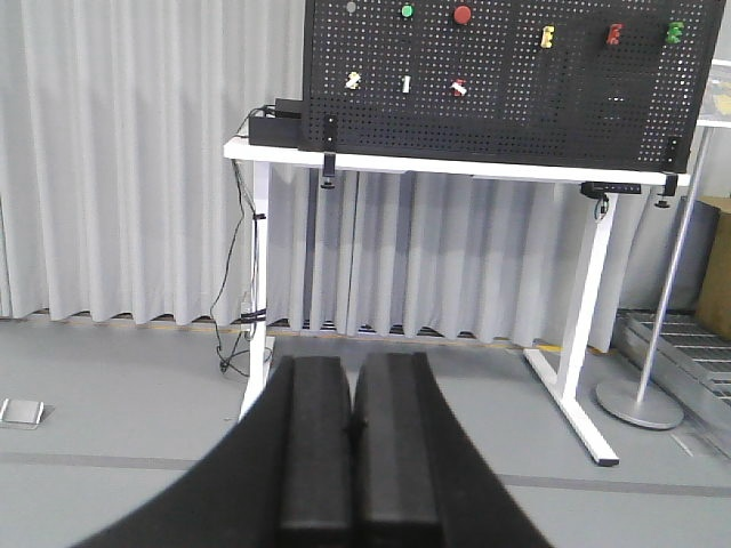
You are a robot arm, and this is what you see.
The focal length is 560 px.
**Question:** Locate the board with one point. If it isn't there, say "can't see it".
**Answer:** (503, 80)

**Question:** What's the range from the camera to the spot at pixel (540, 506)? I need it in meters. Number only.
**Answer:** 1.46

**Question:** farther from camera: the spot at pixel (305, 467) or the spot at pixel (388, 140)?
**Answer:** spot at pixel (388, 140)

